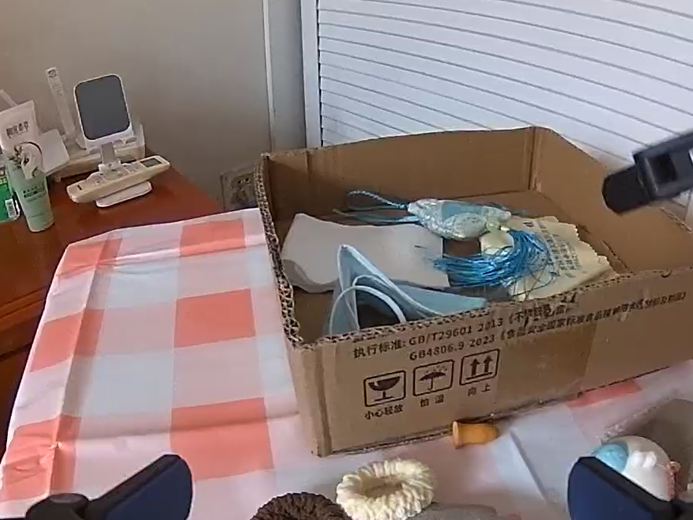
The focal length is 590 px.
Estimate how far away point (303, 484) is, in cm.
28.6
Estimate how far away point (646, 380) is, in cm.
34.0
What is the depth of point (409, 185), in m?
0.492
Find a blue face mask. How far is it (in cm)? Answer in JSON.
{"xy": [362, 285], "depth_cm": 31.8}
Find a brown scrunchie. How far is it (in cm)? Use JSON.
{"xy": [288, 510], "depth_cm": 25.9}
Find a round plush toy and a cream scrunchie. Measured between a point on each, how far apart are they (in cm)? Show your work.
Round plush toy: at (634, 456), depth ~ 24.9 cm
Cream scrunchie: at (388, 491), depth ~ 26.5 cm
Offset across the image ~ 11.4 cm
Depth offset = 26.5 - 24.9 = 1.6 cm
Straight-line distance = sqrt(offset across the image**2 + depth offset**2) = sqrt(11.4**2 + 1.6**2) = 11.5 cm
